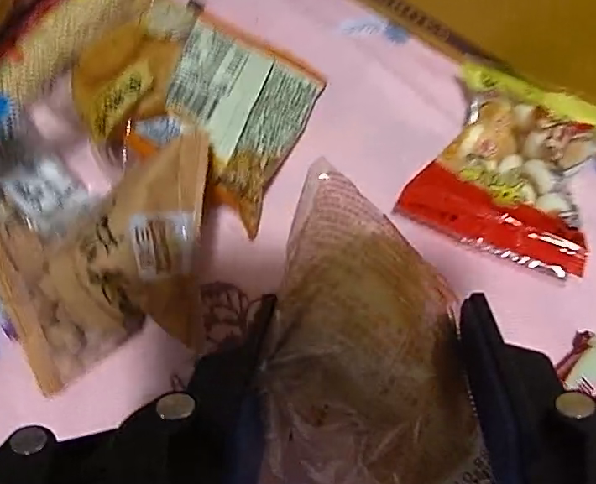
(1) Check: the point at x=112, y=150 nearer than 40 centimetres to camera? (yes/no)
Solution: yes
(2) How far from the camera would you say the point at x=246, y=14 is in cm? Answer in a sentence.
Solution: In this image, the depth of the point at x=246, y=14 is roughly 23.1 centimetres.
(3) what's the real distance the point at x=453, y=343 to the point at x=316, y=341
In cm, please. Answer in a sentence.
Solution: Measured point to point, the point at x=453, y=343 and the point at x=316, y=341 are 3.0 centimetres apart.
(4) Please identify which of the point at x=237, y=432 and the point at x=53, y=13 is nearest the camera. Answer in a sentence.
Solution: Between the point at x=237, y=432 and the point at x=53, y=13, the one that comes first in depth is the point at x=237, y=432.
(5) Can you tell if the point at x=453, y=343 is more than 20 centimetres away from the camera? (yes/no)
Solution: no
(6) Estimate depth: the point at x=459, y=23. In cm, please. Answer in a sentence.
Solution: The point at x=459, y=23 has a depth from the camera of 19.2 centimetres.
